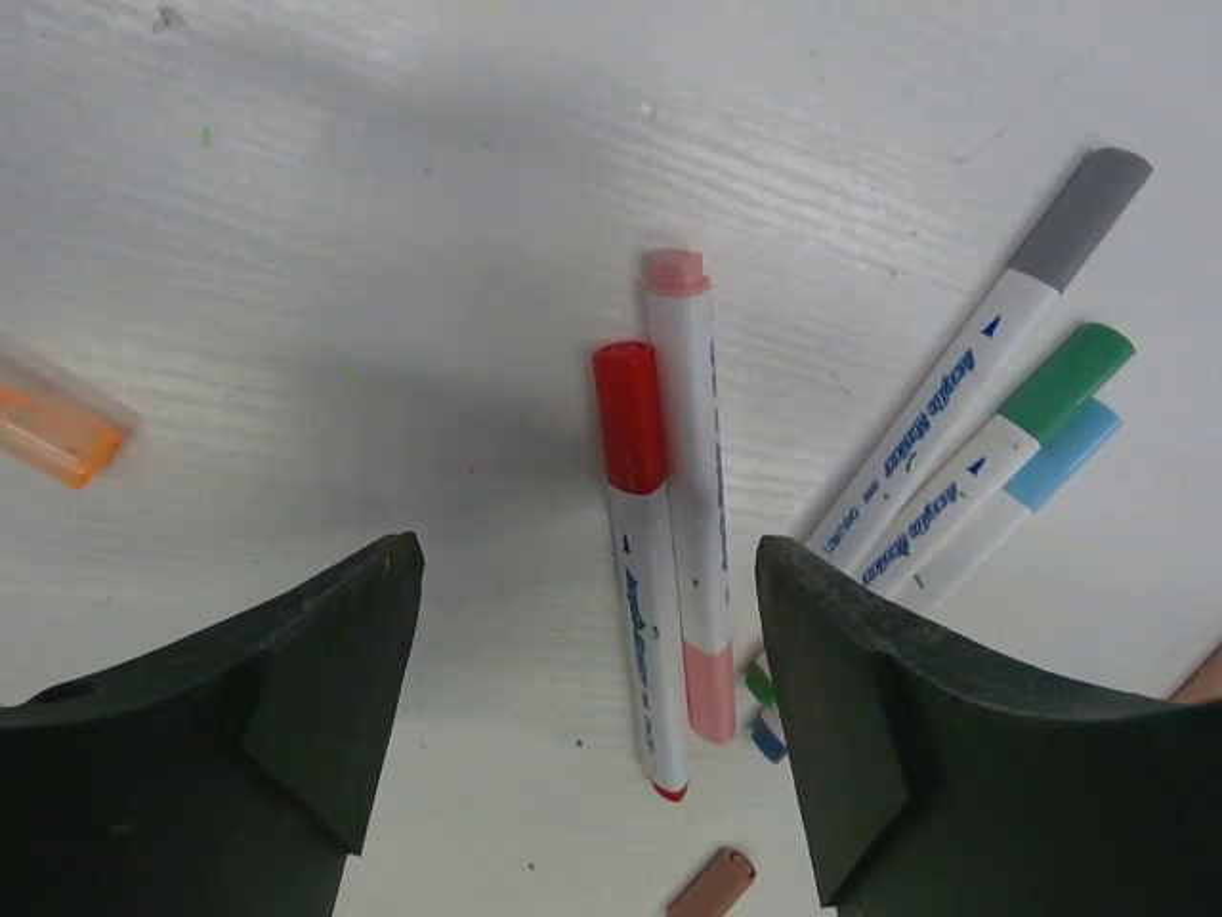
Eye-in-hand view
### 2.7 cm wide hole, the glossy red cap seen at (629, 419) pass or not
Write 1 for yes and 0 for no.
1

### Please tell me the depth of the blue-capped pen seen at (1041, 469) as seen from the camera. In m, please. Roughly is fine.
Approx. 0.18 m.

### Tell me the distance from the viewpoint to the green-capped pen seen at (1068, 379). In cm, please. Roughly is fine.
Approx. 17 cm.

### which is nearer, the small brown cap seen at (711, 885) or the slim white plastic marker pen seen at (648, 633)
The slim white plastic marker pen.

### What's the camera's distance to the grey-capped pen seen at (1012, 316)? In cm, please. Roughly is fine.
Approx. 16 cm.

